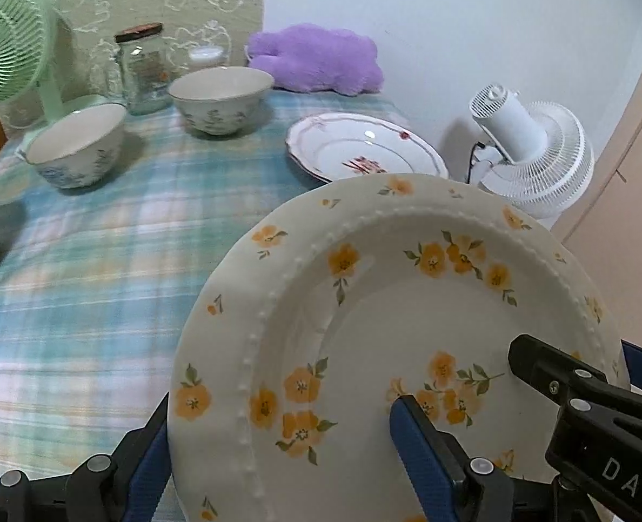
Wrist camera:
The photo places the spot at pixel (85, 455) at a depth of 14.5 cm.
The distance from the camera to the spot at pixel (269, 430) comes out to 9.3 cm.
Behind the spot at pixel (419, 436), at a greater camera distance, sits the spot at pixel (33, 181), by 22.1 cm.
From the viewpoint of this photo, the spot at pixel (458, 84) is 62.1 cm away.
Out of the spot at pixel (192, 264) and the spot at pixel (549, 199), the one further from the camera is the spot at pixel (549, 199).
Taking depth into account, the spot at pixel (85, 455) and the spot at pixel (192, 264) are 16.7 cm apart.
